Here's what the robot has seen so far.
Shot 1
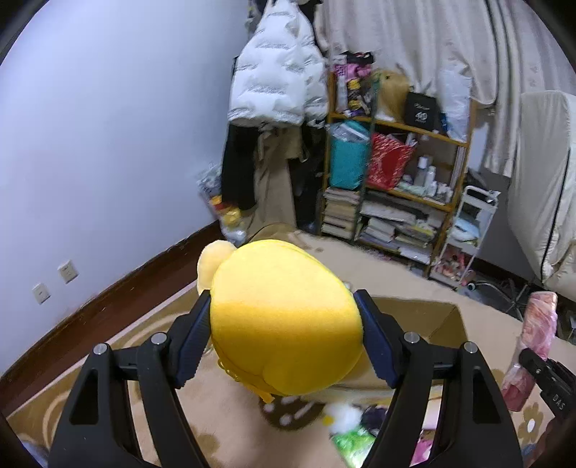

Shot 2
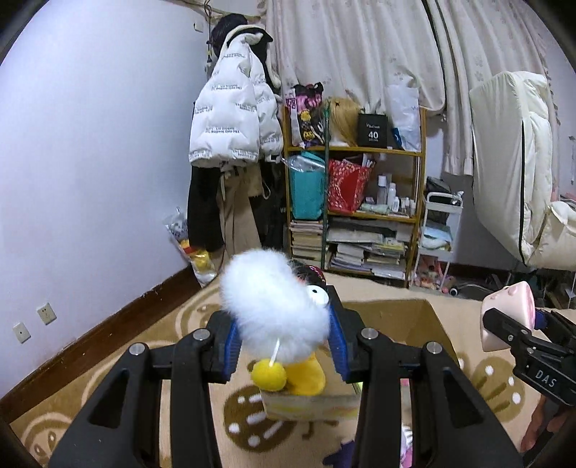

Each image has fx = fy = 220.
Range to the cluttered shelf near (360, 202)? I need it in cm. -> ~107.1 centimeters
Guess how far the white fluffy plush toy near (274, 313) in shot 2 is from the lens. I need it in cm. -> ~8.9 centimeters
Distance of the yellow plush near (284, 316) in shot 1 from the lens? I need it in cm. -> ~9.3 centimeters
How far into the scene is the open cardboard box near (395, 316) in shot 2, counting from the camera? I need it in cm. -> ~30.7 centimeters
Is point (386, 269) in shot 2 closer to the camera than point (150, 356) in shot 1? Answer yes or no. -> no
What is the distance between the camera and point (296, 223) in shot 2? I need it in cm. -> ~115.8 centimeters
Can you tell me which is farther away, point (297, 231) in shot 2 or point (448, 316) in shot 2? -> point (297, 231) in shot 2
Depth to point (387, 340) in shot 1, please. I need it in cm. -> ~7.0 centimeters
